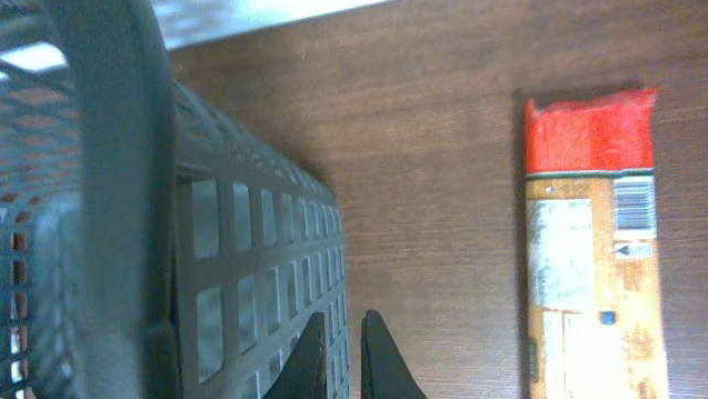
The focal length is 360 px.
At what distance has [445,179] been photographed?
1.043ft

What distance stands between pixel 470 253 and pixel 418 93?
15.0cm

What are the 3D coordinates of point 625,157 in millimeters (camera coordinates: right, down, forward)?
(194, -30, 258)

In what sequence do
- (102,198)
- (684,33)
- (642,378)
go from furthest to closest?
(684,33) > (642,378) > (102,198)

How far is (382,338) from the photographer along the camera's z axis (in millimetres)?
77

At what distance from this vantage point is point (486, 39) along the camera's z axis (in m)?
0.315

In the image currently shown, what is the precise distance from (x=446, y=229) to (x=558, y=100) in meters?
0.141

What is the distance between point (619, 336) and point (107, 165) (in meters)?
0.319

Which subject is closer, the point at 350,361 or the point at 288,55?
the point at 350,361

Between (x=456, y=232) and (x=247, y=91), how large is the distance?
0.827ft

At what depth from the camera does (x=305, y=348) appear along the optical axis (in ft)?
0.238

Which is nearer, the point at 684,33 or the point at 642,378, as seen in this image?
the point at 642,378

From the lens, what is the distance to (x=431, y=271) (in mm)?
317

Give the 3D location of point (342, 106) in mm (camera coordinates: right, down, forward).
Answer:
(-11, -89, 346)

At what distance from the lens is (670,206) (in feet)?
0.898

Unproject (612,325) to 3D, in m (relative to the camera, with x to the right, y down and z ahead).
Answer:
(0.184, 0.089, 0.256)

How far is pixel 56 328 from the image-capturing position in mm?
367

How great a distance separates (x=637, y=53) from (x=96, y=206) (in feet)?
1.206

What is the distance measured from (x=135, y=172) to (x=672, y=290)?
0.355 m

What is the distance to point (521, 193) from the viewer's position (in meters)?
0.301

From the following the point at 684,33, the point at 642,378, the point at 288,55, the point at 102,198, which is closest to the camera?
the point at 102,198

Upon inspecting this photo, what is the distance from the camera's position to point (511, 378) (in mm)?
297

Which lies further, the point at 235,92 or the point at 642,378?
the point at 235,92
